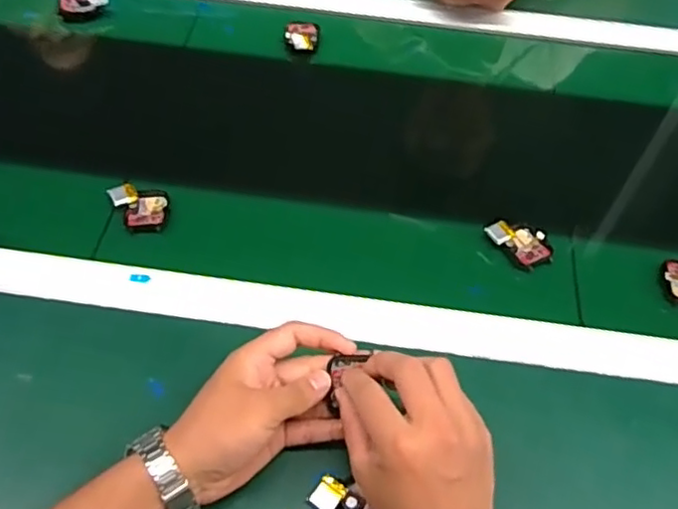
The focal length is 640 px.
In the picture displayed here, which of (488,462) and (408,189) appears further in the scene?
(408,189)

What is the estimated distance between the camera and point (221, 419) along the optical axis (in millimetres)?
380

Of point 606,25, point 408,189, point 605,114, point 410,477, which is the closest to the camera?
point 410,477

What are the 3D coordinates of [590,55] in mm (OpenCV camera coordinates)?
(428, -338, 1127)

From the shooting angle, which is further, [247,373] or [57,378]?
[57,378]

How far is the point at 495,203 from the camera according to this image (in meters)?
1.191

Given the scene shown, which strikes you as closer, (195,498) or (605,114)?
(195,498)

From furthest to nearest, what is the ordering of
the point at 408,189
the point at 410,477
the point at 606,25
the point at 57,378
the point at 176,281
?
the point at 408,189
the point at 606,25
the point at 176,281
the point at 57,378
the point at 410,477

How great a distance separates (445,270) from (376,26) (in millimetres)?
430

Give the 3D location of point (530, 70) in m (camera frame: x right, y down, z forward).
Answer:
(0.337, -0.323, 1.161)

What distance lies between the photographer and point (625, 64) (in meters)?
1.105

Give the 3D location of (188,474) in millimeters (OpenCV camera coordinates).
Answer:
(-89, 130, 371)

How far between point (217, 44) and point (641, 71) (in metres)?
0.742

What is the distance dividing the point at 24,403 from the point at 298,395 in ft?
0.670

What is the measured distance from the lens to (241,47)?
71.8cm

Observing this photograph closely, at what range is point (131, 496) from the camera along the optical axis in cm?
36.0

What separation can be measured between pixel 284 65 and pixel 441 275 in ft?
1.004

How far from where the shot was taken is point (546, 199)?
1159 millimetres

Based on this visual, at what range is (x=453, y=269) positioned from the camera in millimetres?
581

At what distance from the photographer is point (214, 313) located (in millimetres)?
510

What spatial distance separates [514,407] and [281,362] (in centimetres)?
18.1

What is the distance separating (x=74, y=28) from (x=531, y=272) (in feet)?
1.824

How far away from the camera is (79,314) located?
1.572 feet
